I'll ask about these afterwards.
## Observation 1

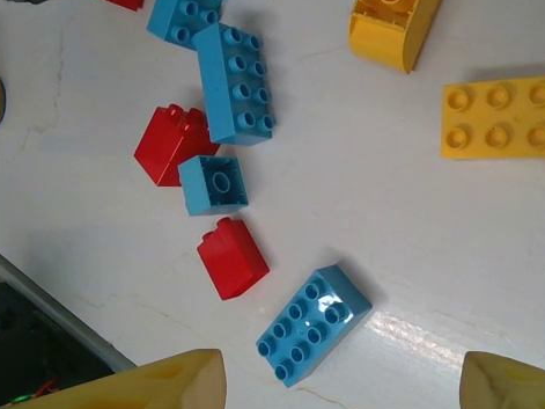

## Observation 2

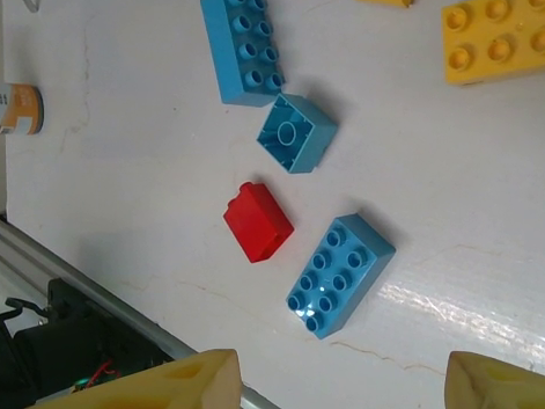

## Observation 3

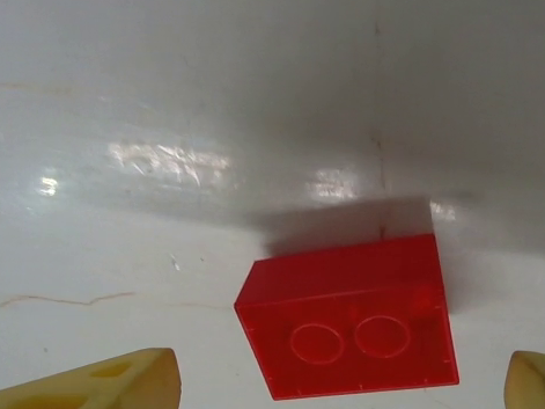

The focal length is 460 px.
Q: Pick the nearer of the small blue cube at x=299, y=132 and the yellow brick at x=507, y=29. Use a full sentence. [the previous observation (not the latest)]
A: Depth-wise, of the small blue cube at x=299, y=132 and the yellow brick at x=507, y=29, the nearer is the yellow brick.
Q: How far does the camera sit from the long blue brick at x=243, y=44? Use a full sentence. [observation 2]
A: The scene depth at the long blue brick at x=243, y=44 is 9.9 in.
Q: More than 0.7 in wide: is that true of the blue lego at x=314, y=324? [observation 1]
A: yes
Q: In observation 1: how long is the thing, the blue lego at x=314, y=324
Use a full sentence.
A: Lengthwise, the blue lego at x=314, y=324 comes in at around 2.6 in.
